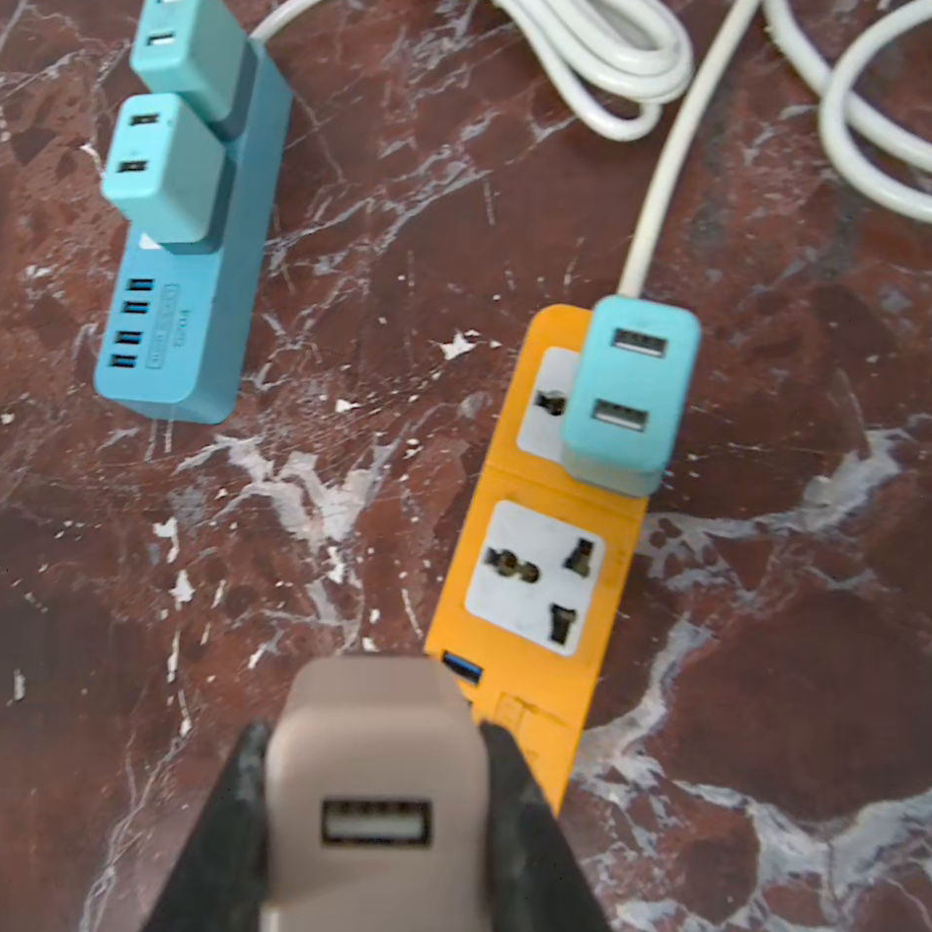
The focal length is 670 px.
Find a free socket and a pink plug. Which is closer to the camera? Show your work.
Free socket: at (539, 578), depth ≈ 20.4 cm
Pink plug: at (377, 803), depth ≈ 7.7 cm
Compare the depths: 7.7 < 20.4
Closer: pink plug
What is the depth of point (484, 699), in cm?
19.7
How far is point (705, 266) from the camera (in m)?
0.242
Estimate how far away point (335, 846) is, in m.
0.076
